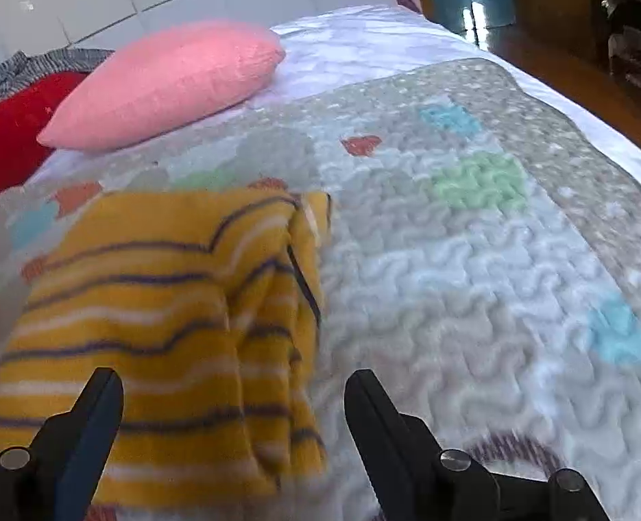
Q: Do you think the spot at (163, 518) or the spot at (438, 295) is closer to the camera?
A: Of the two, the spot at (163, 518) and the spot at (438, 295), the one nearest the camera is the spot at (163, 518).
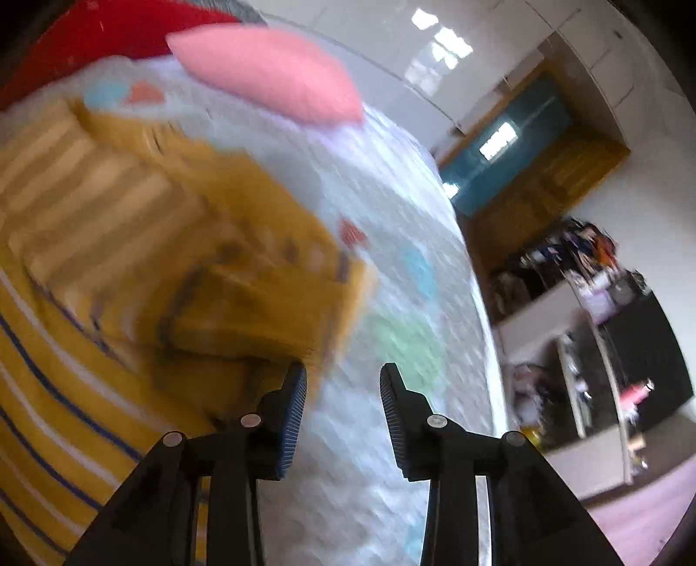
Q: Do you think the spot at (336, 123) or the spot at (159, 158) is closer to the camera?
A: Of the two, the spot at (336, 123) and the spot at (159, 158), the one nearest the camera is the spot at (159, 158).
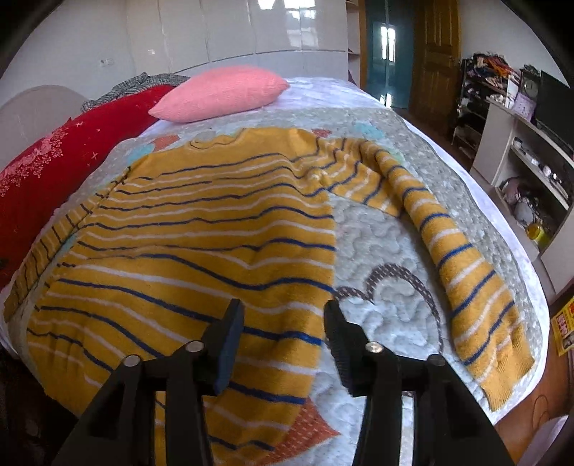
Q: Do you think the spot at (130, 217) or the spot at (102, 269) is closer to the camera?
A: Of the two, the spot at (130, 217) and the spot at (102, 269), the one nearest the camera is the spot at (102, 269).
